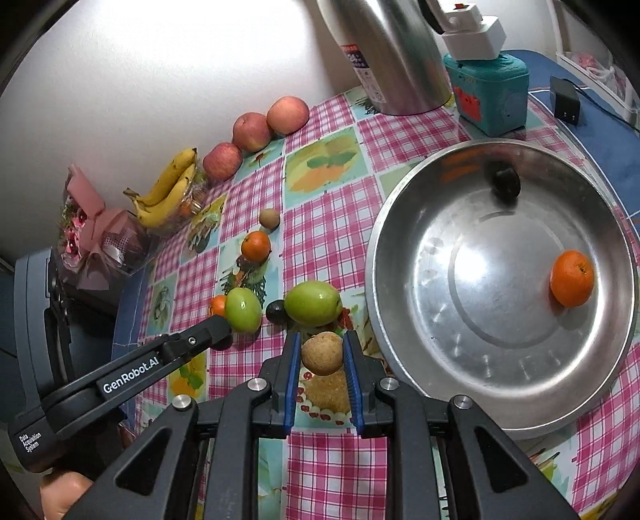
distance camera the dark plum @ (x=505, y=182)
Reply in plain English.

Its depth is about 152mm.

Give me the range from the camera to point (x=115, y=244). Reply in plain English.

That's 454mm.

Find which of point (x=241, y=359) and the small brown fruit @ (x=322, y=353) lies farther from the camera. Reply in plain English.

point (x=241, y=359)

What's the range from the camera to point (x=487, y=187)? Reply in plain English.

It's 175mm away.

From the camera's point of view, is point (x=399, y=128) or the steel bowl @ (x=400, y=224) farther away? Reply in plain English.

Point (x=399, y=128) sits farther back.

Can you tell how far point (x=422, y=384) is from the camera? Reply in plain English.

Close to 132mm.

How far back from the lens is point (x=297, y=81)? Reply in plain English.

Roughly 341mm.

